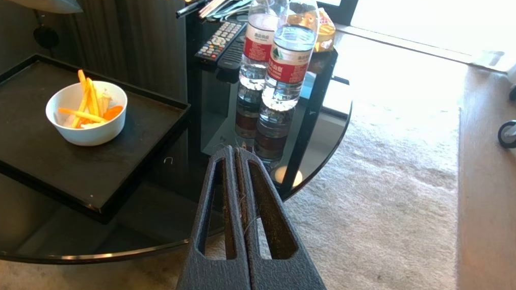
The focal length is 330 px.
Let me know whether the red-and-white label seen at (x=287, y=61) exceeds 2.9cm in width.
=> yes
